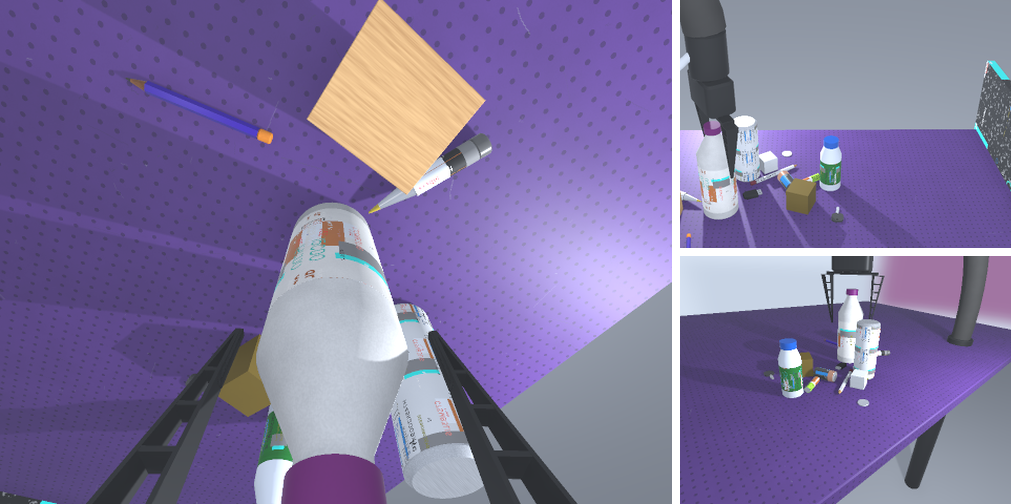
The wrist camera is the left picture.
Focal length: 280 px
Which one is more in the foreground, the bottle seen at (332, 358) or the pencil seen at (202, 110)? the bottle
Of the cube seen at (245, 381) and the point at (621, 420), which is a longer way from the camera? the point at (621, 420)
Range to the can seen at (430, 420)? about 17.0 centimetres
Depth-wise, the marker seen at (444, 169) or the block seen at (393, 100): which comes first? the block
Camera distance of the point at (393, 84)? about 11.9 centimetres
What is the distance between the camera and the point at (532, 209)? about 23.2 centimetres
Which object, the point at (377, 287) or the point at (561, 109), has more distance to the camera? the point at (561, 109)
